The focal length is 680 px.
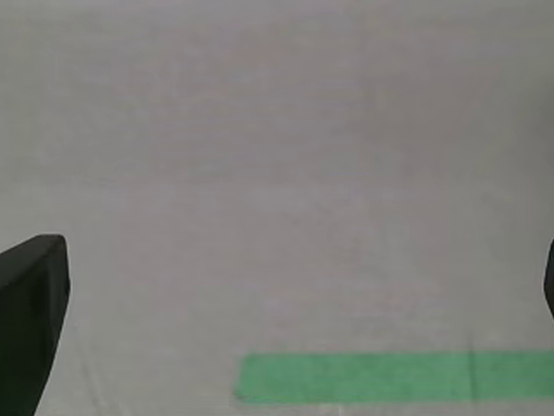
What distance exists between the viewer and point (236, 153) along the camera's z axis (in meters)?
0.291

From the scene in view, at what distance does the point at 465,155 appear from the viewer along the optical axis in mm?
304

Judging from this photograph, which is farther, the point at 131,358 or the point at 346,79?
the point at 346,79

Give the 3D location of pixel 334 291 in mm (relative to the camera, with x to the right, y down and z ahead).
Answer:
(23, 34, 282)

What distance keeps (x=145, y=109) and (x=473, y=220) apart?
150mm

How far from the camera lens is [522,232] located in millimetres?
299

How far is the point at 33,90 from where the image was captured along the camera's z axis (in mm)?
287

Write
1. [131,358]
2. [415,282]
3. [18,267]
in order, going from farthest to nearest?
[415,282] > [131,358] > [18,267]

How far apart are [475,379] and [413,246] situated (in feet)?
0.189

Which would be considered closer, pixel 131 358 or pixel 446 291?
pixel 131 358

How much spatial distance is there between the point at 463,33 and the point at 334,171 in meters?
0.096

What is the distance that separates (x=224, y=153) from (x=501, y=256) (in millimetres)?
126

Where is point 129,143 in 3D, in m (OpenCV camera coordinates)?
(-0.063, -0.028, 0.286)

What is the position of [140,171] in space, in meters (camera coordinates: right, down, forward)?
(-0.058, -0.016, 0.284)

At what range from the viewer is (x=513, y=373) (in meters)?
0.283

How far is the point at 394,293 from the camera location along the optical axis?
0.935 feet

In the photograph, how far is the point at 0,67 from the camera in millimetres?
287

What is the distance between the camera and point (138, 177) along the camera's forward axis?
28.3 cm

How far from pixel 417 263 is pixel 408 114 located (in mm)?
68

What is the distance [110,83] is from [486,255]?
178 millimetres

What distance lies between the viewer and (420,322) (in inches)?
11.15

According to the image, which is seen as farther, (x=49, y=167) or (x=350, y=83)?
(x=350, y=83)

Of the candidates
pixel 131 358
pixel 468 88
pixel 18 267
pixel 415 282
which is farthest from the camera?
pixel 468 88
